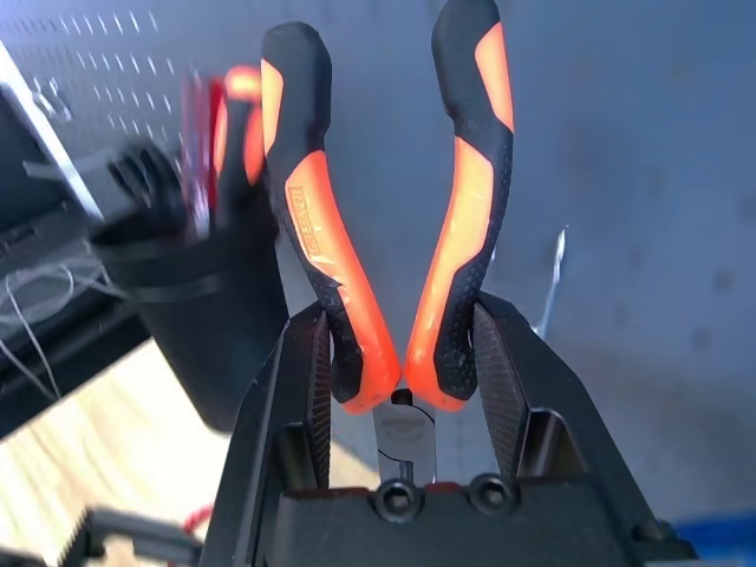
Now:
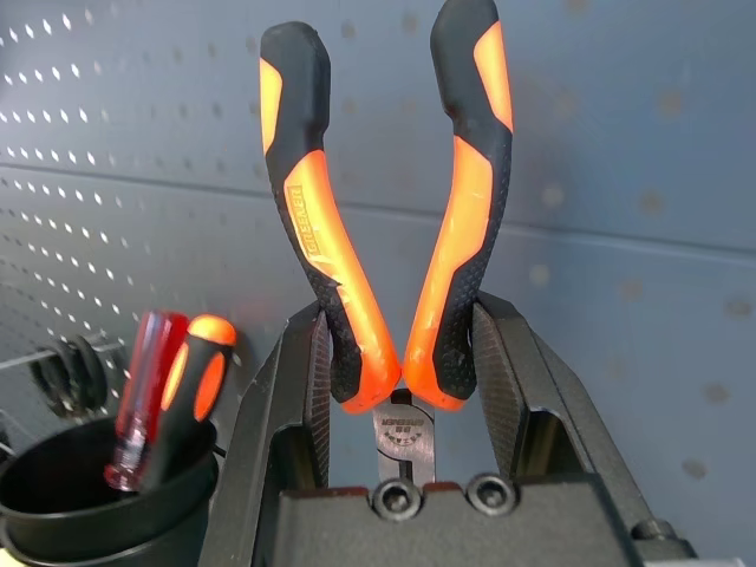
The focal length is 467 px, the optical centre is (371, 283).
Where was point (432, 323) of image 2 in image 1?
moved
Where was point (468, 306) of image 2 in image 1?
on the gripper
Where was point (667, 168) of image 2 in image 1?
out of view
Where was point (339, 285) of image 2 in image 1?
moved
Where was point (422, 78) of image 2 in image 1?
out of view
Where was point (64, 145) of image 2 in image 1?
out of view
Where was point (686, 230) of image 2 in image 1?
out of view
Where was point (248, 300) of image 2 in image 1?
hidden
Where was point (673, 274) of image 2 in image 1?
out of view
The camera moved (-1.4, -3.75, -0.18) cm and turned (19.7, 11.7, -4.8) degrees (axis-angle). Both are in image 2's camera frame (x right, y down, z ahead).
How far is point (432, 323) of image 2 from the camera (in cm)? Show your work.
Match in image 1: it moved, so can't triangulate
Depth ≈ 10.9 cm
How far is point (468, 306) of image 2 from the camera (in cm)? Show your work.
Match in image 1: it moves with the camera, so can't triangulate
Depth ≈ 10.9 cm
